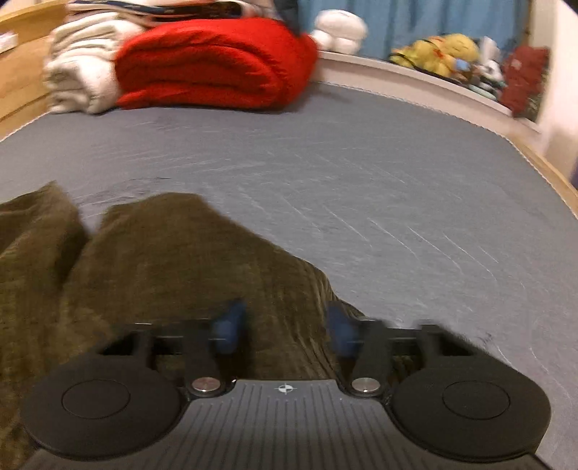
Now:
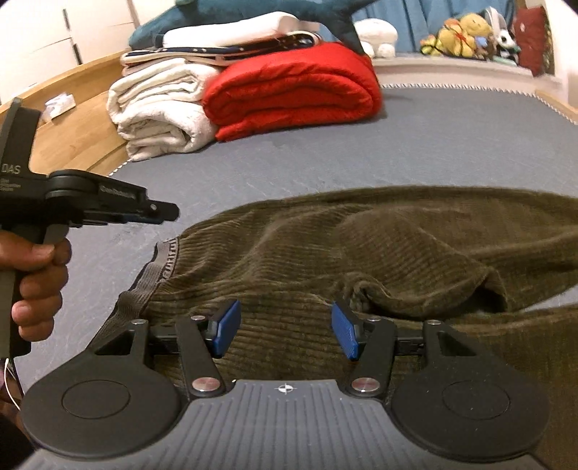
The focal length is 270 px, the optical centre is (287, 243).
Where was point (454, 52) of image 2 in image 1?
[426, 67]
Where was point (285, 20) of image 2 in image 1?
out of view
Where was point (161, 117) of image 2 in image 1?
[75, 72]
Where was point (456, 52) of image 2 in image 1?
[428, 68]
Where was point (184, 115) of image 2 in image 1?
[94, 73]
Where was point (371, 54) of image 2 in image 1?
[326, 46]
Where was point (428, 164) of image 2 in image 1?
[292, 180]
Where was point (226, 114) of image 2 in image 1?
[130, 79]
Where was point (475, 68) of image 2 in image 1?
[443, 89]
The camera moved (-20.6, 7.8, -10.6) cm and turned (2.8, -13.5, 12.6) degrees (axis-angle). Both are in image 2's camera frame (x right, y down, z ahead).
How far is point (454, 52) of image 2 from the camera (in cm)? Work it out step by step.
Same point in image 1: (426, 67)
Lens distortion: too large to triangulate
Depth by eye ≈ 88.8 cm
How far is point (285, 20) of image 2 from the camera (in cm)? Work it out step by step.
Same point in image 1: out of view, so can't triangulate
Depth by eye ≈ 66.8 cm
